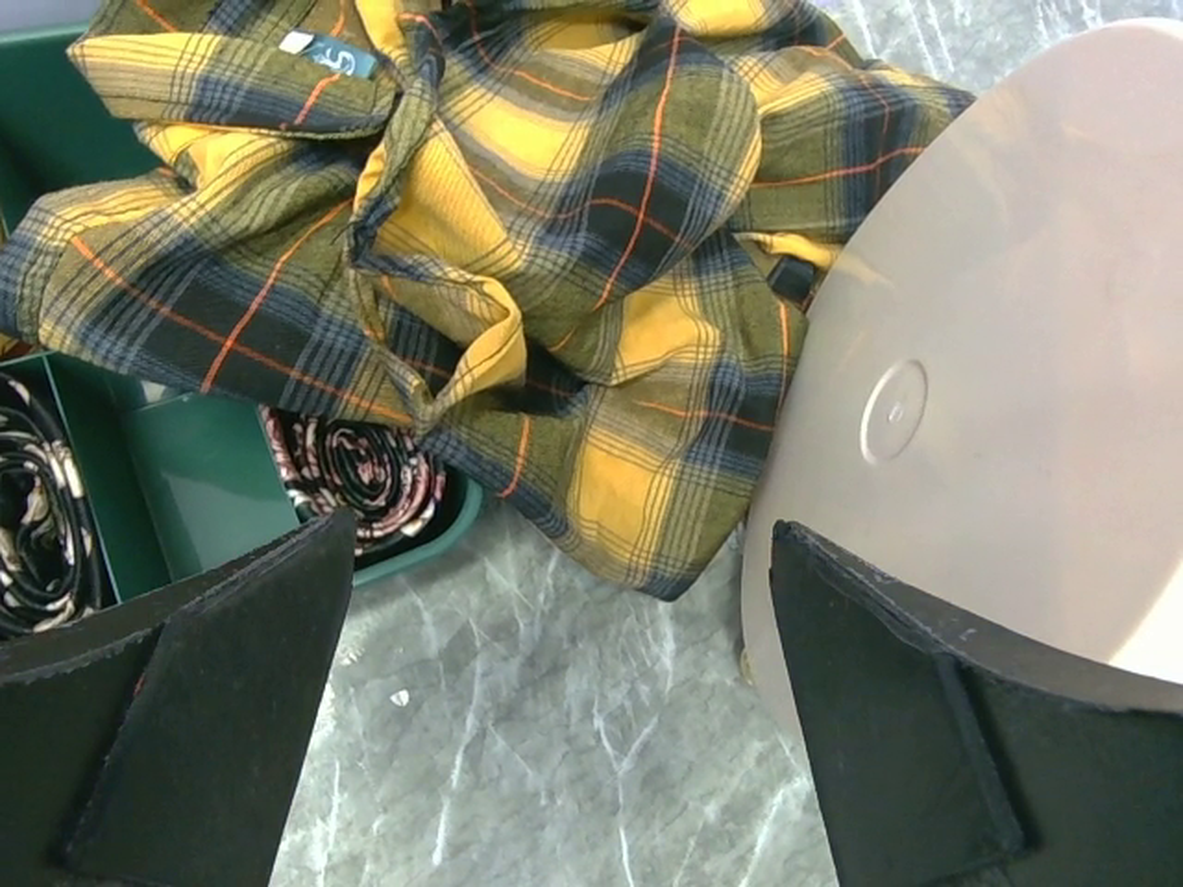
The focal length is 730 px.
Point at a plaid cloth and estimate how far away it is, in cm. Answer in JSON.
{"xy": [536, 244], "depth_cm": 24.6}
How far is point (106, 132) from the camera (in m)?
0.300
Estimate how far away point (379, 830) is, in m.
0.289
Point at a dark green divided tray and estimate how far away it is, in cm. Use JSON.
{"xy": [178, 470], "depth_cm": 30.7}
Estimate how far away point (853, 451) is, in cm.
26.1
